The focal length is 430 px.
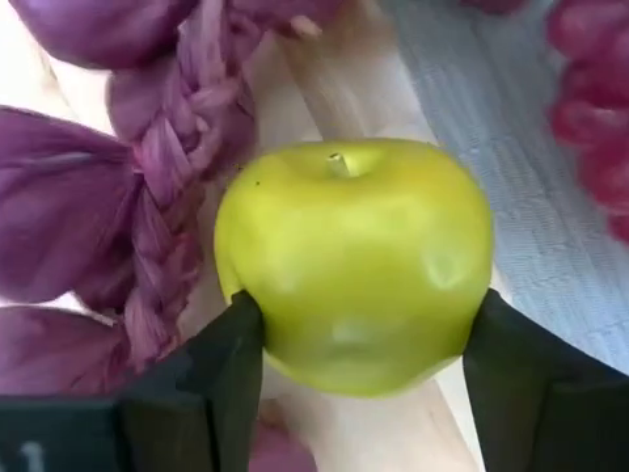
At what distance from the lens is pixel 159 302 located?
4.68 inches

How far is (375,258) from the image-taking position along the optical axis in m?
0.088

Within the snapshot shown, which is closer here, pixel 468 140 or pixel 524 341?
pixel 524 341

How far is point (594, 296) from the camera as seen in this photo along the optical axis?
0.150m

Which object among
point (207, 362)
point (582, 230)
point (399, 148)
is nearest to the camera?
point (207, 362)

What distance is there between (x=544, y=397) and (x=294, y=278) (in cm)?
5.0

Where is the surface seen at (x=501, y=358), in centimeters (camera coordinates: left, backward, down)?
(-3.1, -7.1, 2.0)

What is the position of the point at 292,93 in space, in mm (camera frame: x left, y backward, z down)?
(9, -165, -55)

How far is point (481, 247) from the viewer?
0.094 metres

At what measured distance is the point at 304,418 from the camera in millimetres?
175

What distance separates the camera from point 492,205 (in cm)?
15.4

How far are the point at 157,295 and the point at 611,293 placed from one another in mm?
150

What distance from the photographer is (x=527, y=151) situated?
0.150m

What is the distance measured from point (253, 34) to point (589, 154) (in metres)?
0.098

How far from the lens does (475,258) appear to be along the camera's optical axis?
9.2 centimetres

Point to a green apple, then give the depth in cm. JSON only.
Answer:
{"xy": [354, 262], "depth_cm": 8.8}

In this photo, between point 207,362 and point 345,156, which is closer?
point 207,362

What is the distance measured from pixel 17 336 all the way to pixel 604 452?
12.9cm
